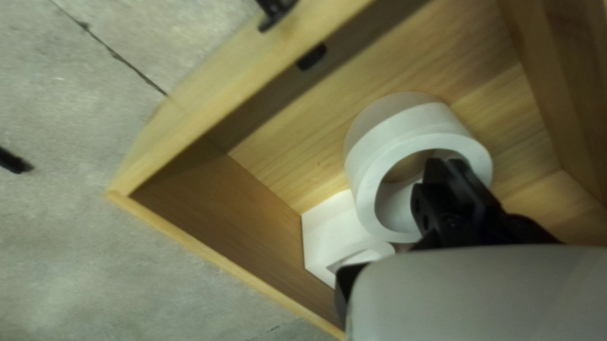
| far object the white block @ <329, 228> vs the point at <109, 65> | The white block @ <329, 228>. |
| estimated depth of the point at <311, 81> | 6in. |
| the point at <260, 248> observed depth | 6in. |
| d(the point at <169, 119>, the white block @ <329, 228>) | 4in. |
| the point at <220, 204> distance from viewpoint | 6in. |
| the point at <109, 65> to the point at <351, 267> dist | 5in. |
